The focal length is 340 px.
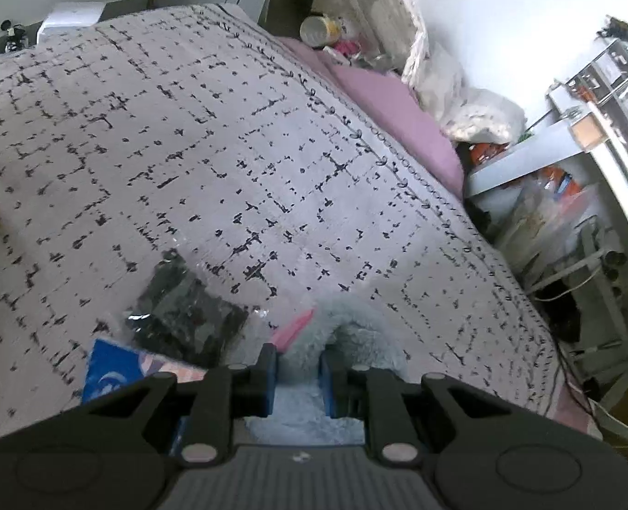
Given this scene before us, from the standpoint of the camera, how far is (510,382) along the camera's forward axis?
12.62 inches

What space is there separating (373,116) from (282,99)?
0.163 metres

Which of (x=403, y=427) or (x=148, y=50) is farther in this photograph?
(x=148, y=50)

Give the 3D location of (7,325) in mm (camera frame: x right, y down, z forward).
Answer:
(-190, 41, 145)

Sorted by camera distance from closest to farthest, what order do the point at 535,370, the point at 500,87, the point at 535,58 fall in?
the point at 535,370
the point at 535,58
the point at 500,87

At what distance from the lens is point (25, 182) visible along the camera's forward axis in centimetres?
18.7

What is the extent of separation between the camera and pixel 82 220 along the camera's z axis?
0.661ft

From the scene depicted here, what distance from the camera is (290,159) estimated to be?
0.311m

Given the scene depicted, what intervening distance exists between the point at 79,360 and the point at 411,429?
188 millimetres

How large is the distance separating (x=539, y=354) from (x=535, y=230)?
0.381m

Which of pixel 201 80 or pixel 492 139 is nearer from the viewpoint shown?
pixel 201 80

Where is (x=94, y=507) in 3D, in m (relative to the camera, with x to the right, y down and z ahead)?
(-0.035, 0.041, 0.035)

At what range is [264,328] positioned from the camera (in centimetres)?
22.8

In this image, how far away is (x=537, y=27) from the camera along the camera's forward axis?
0.530 meters

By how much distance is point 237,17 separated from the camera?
416 mm

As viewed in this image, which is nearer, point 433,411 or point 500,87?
point 433,411

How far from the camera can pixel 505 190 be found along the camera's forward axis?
0.783 meters

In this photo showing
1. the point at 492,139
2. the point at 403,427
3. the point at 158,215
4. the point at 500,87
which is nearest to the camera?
the point at 403,427

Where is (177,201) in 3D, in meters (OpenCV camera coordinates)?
(-0.103, -0.042, 0.243)

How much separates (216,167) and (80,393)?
202mm

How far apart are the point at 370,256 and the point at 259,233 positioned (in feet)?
0.336

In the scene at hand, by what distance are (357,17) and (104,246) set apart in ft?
1.952

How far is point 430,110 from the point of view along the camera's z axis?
0.526 metres
